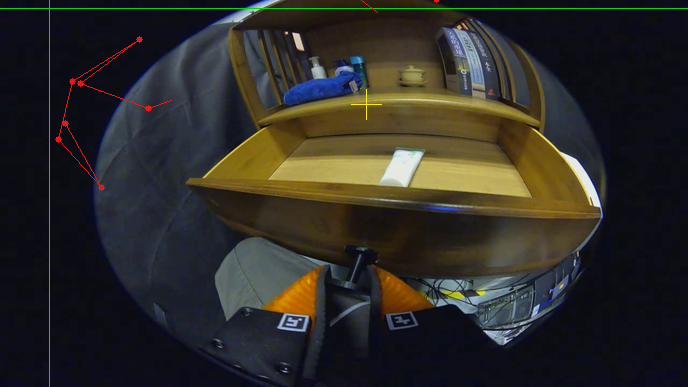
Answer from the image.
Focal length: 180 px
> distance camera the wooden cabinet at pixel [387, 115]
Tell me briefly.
Maybe 32.5 cm.
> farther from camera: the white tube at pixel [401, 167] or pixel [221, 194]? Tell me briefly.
The white tube at pixel [401, 167] is deeper.
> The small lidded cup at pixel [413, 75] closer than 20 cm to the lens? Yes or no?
no
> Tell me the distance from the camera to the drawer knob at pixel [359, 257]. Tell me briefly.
Roughly 12.6 cm from the viewpoint.
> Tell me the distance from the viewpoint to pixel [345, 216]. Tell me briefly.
Close to 10.1 cm.
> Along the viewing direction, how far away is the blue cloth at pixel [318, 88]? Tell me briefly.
I'd estimate 30.5 cm.
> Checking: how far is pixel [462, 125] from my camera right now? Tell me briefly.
Roughly 27.9 cm.
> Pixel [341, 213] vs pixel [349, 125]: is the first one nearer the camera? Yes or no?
yes
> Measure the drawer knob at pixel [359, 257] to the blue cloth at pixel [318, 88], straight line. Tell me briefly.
38.1 cm or so.
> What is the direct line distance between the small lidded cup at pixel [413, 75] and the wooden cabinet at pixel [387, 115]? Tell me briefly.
About 20.0 cm.
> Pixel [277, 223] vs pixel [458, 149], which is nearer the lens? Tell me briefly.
Pixel [277, 223] is the nearer one.
